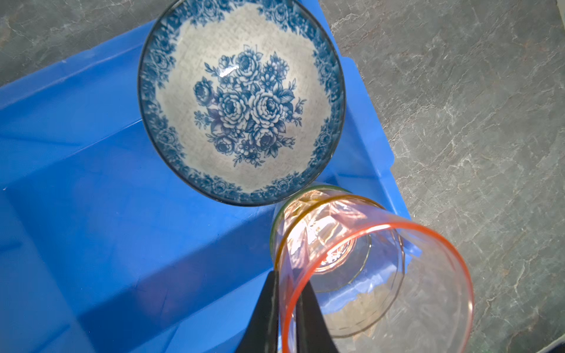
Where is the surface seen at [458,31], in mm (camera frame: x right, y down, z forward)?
(236, -177, 269)

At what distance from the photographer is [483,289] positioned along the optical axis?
281 millimetres

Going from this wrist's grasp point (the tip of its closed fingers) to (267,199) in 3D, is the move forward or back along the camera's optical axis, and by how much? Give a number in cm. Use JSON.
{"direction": "forward", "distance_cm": 2.9}

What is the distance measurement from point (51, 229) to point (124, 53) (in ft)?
0.70

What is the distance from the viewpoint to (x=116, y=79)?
153mm

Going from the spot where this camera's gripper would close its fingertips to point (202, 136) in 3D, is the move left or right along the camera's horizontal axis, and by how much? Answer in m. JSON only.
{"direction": "left", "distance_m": 0.060}

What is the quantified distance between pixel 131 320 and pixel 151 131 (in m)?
0.24

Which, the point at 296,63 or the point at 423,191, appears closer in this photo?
the point at 296,63

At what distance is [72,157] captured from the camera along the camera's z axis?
0.708 feet

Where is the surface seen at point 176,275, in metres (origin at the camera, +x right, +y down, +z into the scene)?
(-0.129, 0.115, 0.231)

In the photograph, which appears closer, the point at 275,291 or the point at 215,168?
the point at 275,291

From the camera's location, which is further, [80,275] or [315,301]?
[80,275]

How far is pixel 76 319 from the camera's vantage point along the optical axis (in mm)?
220

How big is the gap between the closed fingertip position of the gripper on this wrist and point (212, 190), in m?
0.06

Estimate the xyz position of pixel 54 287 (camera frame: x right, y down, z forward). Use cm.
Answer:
(-25.2, 11.9, 21.4)

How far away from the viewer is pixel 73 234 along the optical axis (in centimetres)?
21.8

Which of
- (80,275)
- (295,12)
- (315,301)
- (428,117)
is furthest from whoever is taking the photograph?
(428,117)

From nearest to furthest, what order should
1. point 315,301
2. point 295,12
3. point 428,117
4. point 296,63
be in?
point 315,301 < point 295,12 < point 296,63 < point 428,117

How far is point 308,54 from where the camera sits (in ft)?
0.43

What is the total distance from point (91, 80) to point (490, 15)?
46.8 centimetres

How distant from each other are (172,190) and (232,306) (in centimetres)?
14.8

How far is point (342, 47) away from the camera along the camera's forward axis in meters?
0.25

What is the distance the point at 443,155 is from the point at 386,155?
0.18 meters

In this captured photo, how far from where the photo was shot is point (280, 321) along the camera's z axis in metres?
0.08

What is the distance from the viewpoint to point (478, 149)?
10.86 inches

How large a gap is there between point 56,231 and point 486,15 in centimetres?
59.5

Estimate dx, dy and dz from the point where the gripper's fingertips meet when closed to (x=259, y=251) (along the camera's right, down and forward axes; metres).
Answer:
(-0.032, 0.042, 0.146)
